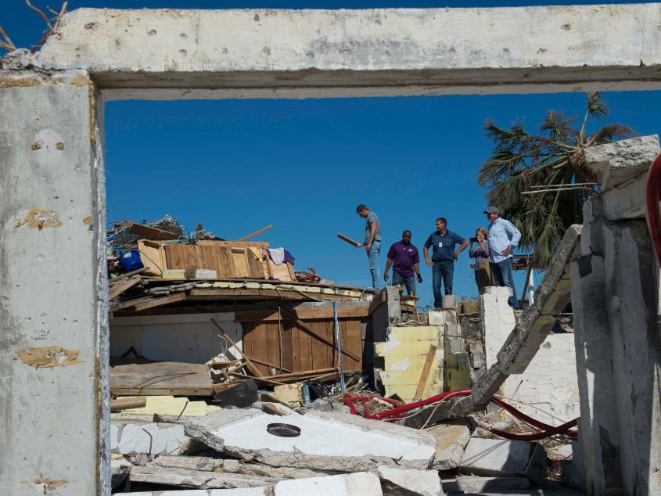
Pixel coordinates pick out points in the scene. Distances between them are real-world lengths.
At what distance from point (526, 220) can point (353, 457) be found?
12.6m

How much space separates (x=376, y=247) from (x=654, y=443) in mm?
9286

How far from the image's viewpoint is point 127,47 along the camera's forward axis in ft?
12.6

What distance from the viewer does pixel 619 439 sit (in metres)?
5.76

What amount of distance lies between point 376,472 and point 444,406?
7.82 feet

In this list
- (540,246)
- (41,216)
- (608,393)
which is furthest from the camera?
(540,246)

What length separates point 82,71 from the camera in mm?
3764

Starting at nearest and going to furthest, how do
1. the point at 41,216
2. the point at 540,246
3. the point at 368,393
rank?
the point at 41,216, the point at 368,393, the point at 540,246

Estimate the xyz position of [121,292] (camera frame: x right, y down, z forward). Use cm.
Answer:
(-367, 78, 1233)

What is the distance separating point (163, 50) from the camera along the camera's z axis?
3.85 m

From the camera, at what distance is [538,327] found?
6932 mm

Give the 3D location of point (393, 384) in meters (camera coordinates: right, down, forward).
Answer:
(1.12, 2.44, 12.56)

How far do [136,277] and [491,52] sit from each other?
33.8 ft

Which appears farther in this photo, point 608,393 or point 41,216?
point 608,393

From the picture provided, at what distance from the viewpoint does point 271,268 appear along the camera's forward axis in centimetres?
1657

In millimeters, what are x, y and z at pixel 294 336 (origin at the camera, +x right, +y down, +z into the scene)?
(-786, 1939, 15333)

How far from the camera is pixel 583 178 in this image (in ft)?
20.9

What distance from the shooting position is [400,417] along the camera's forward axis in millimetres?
9603

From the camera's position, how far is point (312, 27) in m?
3.95

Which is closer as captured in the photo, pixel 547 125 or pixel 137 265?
pixel 137 265

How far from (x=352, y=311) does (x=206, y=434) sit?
8978 millimetres

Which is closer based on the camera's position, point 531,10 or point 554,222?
point 531,10

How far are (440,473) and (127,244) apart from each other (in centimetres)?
1122
